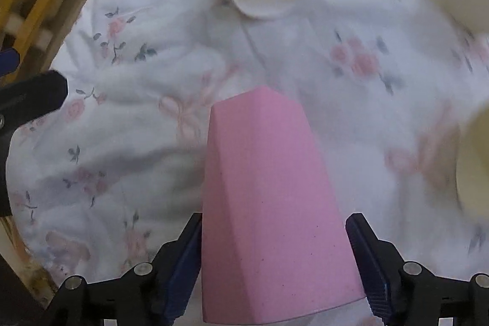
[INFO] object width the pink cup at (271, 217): 5.3cm.
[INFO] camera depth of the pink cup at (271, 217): 8.7cm.
